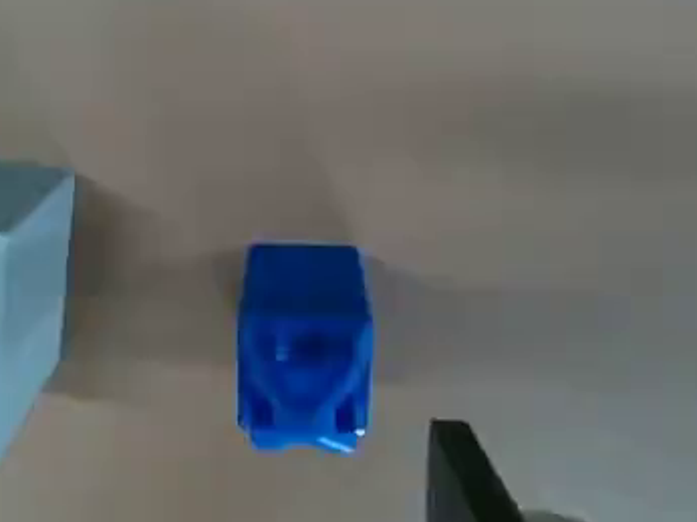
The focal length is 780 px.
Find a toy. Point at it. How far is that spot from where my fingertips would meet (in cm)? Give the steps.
Where the fingertips would meet: pixel (205, 432), depth ≈ 15.6 cm
Toy: pixel (305, 345), depth ≈ 25.6 cm
Forward = object depth − fingertip depth = 25.6 − 15.6 = 10.0 cm
Right of the fingertips ≈ 2.7 cm
Down from the fingertips ≈ 0.4 cm
Straight-line distance = √(forward² + right² + down²) = √(10.0² + 2.7² + 0.4²) = 10.4 cm
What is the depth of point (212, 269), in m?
0.327
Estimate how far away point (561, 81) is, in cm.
29.8
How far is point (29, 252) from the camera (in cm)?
27.7
